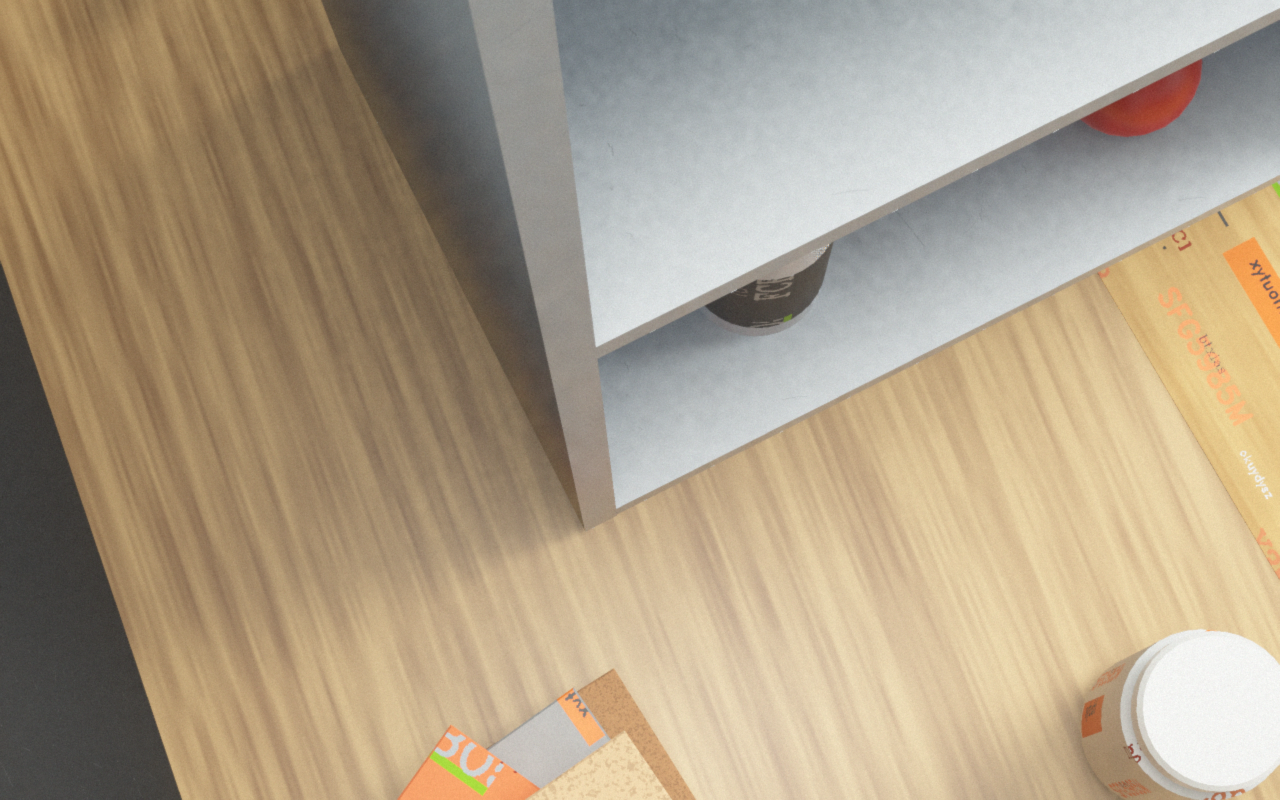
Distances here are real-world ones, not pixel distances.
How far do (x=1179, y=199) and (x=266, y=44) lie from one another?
0.405 metres

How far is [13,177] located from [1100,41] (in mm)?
522

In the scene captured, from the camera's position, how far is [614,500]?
943 millimetres

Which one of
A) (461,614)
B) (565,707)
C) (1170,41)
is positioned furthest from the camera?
(461,614)

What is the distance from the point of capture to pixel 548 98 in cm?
46.0

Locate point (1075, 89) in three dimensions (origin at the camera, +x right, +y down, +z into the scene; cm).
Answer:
(13.1, -9.3, 69.5)

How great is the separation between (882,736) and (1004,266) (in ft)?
0.675

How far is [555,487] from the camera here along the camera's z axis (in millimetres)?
986

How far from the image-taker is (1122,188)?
99.4 cm

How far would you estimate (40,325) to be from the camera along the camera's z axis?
100.3cm

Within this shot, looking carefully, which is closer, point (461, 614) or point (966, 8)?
point (966, 8)

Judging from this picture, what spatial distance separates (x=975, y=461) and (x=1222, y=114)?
185mm

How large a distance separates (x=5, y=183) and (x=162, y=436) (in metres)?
0.135

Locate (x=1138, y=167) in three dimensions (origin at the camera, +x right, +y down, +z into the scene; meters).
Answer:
(0.214, -0.100, 0.996)

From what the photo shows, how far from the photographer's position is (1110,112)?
3.150 feet

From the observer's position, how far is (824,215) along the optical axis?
68.8 cm

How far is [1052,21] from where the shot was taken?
69.9 centimetres

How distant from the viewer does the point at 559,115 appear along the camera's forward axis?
473 millimetres

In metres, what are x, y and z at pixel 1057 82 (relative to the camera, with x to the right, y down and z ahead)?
(0.125, -0.095, 0.695)

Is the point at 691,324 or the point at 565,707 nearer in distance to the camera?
the point at 565,707

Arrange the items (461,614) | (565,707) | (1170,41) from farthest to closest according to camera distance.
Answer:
(461,614) → (565,707) → (1170,41)

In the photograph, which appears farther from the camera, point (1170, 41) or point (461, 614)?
point (461, 614)

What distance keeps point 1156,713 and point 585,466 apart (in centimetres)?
22.9
